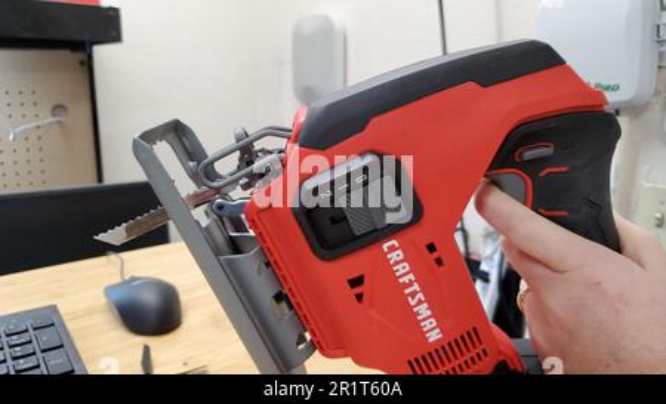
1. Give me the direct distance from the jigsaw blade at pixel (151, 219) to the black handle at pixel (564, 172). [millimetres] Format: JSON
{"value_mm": 217}
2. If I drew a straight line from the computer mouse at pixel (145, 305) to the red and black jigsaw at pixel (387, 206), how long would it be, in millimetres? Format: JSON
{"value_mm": 238}
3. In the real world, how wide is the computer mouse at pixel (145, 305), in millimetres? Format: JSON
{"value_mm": 59}
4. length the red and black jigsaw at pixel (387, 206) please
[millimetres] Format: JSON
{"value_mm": 268}
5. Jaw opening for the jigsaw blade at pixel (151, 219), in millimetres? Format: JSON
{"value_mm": 9}
